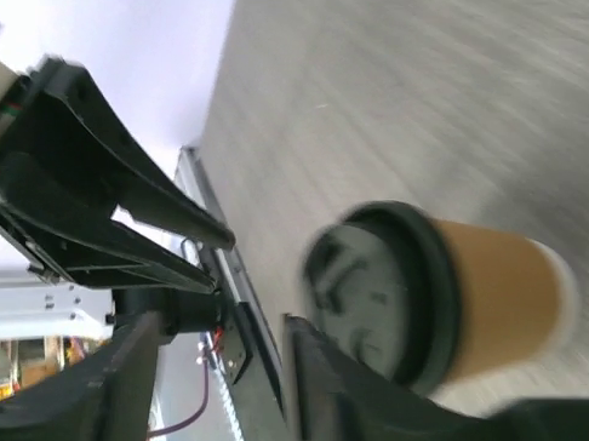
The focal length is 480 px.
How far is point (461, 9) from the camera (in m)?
0.27
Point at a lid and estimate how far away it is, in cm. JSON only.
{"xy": [381, 285], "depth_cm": 17.9}
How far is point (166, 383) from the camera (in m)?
0.92
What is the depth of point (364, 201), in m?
0.35
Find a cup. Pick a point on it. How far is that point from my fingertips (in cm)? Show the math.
Where the fingertips would meet: pixel (221, 324), depth ≈ 14.9 cm
Cup: pixel (427, 298), depth ≈ 16.8 cm
Ahead = object depth − fingertip depth = 16.8 − 14.9 = 1.9 cm
Right of the fingertips ≈ 7.3 cm
Down from the fingertips ≈ -0.7 cm
Straight-line distance = √(ahead² + right² + down²) = √(1.9² + 7.3² + (-0.7)²) = 7.6 cm
